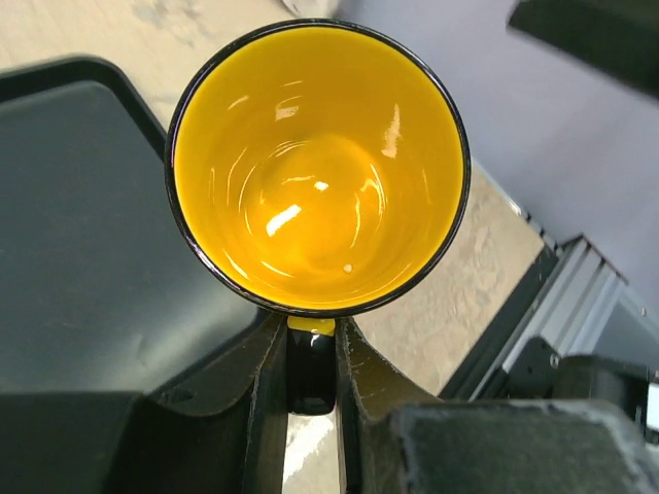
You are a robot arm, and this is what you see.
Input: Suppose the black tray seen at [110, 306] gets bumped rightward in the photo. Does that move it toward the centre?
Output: Yes
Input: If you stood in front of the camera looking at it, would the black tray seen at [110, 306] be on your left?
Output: No
